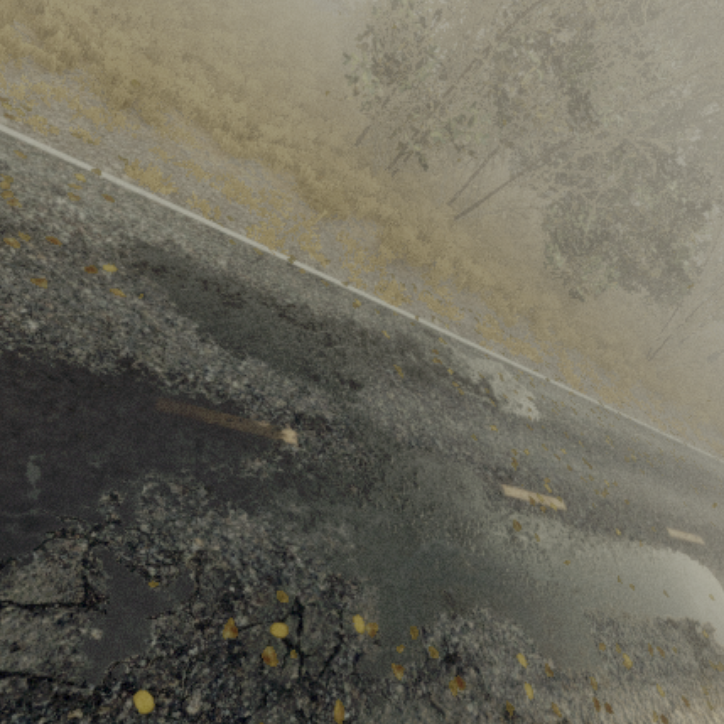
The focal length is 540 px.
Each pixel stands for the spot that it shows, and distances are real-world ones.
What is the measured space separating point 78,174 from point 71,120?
1.62 meters

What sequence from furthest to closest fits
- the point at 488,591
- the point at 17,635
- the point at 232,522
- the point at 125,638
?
1. the point at 488,591
2. the point at 232,522
3. the point at 125,638
4. the point at 17,635

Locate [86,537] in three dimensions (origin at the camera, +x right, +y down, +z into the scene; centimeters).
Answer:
(-197, 126, 419)

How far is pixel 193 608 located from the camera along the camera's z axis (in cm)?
431

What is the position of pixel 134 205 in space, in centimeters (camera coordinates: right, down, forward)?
(-291, -206, 717)

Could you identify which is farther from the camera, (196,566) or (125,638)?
(196,566)

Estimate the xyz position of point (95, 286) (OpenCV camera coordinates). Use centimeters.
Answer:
(-271, -80, 577)

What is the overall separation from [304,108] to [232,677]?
14.5m

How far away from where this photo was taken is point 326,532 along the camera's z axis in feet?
18.0

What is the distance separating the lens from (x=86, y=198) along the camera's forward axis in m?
6.67

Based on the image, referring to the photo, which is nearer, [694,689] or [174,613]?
[174,613]

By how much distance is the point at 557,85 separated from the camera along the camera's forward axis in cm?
1264

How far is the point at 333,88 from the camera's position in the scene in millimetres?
17211

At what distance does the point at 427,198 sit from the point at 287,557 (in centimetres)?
1300

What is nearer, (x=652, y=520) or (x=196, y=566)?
(x=196, y=566)

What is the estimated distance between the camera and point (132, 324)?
5.72m

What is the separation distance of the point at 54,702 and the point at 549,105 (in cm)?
1387

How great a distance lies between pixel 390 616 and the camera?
5310mm

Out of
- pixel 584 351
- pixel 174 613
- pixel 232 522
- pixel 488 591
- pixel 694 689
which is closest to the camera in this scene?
pixel 174 613

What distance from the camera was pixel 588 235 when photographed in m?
16.6

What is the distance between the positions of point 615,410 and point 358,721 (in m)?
11.4

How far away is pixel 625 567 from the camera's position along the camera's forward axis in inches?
335

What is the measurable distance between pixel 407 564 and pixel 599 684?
300cm
